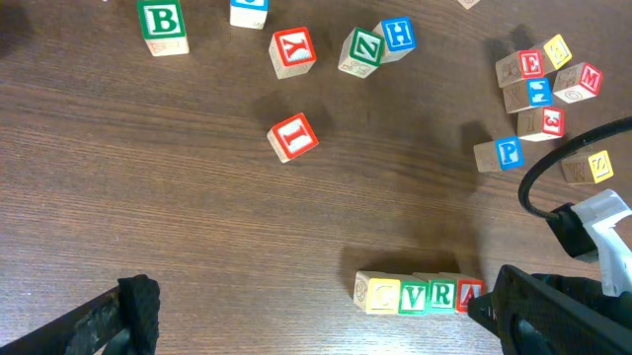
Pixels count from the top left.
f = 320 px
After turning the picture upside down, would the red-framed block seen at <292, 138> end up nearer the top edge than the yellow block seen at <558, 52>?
yes
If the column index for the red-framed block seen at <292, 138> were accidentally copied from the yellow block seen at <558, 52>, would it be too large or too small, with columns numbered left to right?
too large
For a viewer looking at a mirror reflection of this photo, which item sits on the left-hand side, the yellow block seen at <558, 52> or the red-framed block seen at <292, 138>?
the yellow block
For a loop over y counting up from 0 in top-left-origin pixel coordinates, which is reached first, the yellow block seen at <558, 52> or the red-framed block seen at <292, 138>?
the yellow block
